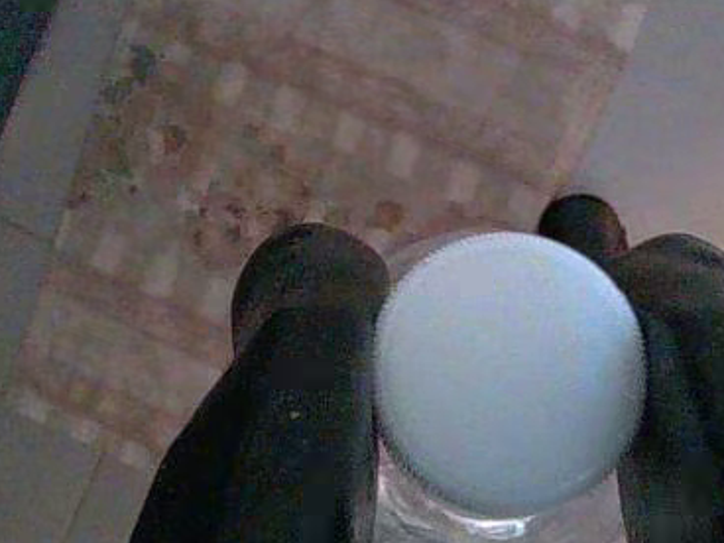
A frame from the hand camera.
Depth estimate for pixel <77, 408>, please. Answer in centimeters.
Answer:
75
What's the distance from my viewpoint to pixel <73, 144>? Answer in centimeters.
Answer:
70
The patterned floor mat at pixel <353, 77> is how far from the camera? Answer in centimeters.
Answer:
65
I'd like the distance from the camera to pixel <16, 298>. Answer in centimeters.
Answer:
74
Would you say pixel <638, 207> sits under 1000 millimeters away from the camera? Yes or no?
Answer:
yes
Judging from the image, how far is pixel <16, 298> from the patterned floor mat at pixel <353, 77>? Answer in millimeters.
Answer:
360
